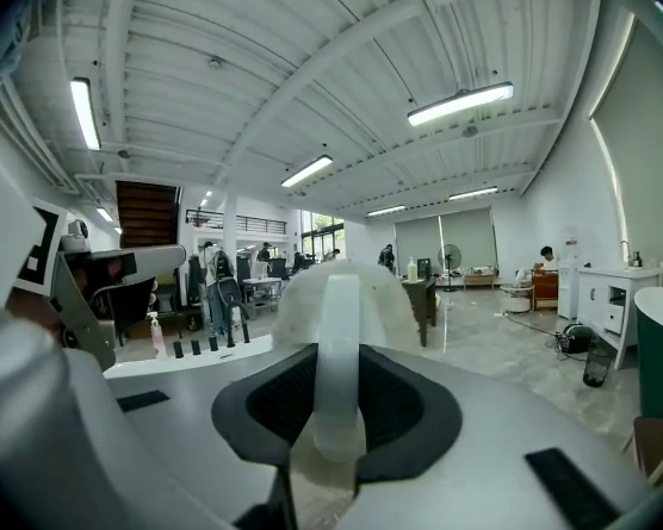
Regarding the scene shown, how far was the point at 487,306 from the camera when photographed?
9.238ft

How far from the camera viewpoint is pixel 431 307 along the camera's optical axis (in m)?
2.48

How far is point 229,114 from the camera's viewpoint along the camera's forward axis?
1.62 metres

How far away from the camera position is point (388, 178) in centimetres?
358.5

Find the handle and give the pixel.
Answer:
(338,317)

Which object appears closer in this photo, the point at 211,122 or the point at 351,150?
the point at 211,122

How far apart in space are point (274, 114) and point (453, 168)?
3.51 m

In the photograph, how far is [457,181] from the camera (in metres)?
3.37

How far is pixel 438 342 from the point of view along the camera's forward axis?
1.92 m

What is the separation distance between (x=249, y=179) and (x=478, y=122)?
416.9 centimetres

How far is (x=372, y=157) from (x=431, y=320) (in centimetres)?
292.8

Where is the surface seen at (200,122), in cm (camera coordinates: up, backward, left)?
(181.1, -161.1, 170.4)

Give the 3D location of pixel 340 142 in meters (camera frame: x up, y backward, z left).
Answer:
(1.892, -2.416, -0.129)

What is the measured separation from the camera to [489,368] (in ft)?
3.84

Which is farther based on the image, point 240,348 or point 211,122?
point 211,122

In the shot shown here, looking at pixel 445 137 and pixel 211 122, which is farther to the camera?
pixel 445 137

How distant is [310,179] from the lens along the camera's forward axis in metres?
3.63

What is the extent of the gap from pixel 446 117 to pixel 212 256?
12.728 feet
